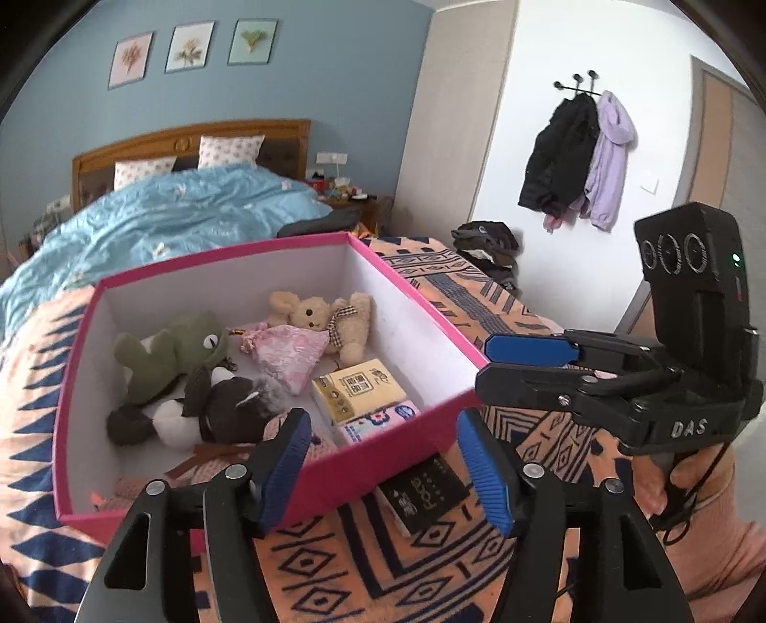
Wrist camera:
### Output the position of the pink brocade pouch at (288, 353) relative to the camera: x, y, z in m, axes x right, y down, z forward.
-0.089, 0.015, 0.262

